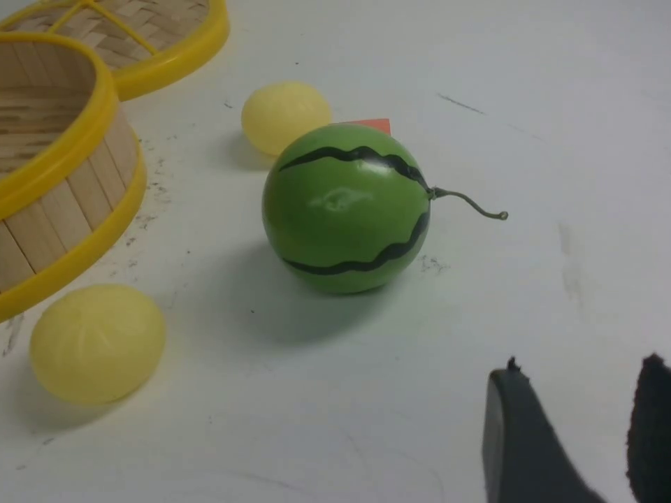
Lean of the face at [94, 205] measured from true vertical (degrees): 3 degrees
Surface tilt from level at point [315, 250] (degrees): 82 degrees
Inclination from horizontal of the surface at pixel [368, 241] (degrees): 79 degrees
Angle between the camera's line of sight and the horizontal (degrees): 42 degrees
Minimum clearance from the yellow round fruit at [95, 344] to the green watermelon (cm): 5.5 cm
